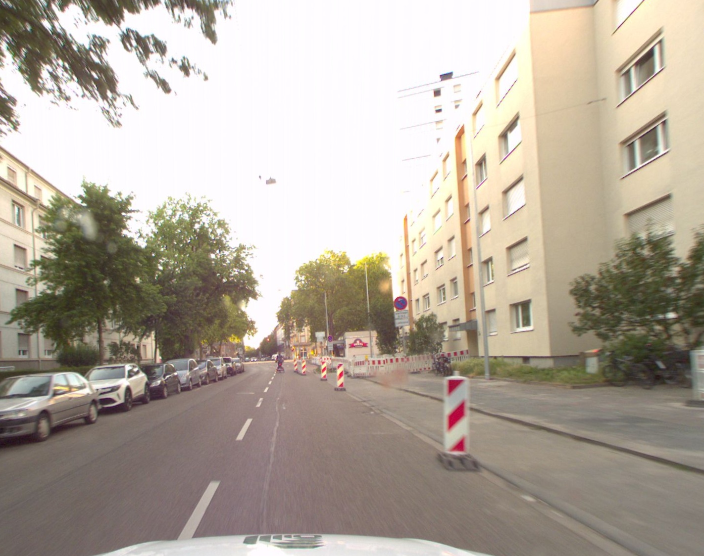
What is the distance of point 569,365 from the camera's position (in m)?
19.8

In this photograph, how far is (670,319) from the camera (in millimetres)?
15941

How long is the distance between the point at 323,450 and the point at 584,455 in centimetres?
358

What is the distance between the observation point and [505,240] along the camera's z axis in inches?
1013

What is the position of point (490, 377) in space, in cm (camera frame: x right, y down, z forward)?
(547, 410, 2037)

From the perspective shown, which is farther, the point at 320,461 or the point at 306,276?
the point at 306,276

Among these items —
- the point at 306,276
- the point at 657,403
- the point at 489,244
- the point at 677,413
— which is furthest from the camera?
the point at 306,276

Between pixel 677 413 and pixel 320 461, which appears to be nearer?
pixel 320 461

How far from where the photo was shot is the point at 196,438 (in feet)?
27.3

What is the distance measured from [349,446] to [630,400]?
23.5ft

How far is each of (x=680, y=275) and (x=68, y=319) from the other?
2530 cm

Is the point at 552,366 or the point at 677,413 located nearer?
the point at 677,413

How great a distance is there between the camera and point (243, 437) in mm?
8381

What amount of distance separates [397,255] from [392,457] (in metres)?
50.0

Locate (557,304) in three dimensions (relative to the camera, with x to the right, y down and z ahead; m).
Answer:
(8.15, 1.23, 21.31)

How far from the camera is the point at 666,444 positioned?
697 cm

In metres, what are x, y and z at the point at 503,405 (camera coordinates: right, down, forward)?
(3.54, 3.08, 11.98)

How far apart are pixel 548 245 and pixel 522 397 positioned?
9.93 metres

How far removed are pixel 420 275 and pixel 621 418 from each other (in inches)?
1410

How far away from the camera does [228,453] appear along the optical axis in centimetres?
694

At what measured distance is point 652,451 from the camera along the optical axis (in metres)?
6.52

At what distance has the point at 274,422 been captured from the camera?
10.4 meters

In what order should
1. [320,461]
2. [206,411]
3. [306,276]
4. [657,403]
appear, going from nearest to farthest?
[320,461] → [657,403] → [206,411] → [306,276]
